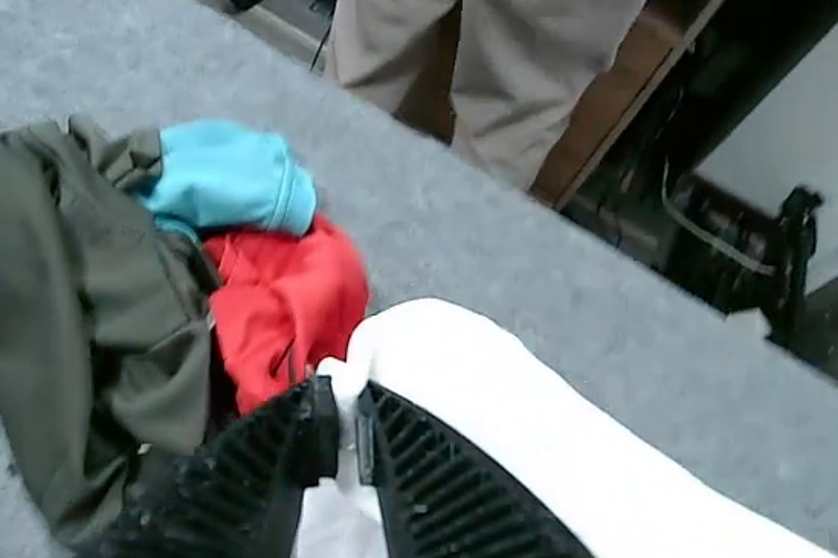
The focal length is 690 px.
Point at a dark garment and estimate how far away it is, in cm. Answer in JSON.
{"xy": [78, 418], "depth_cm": 37.2}
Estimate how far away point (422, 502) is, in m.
0.098
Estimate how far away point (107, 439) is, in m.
0.385
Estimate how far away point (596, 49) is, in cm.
74.0
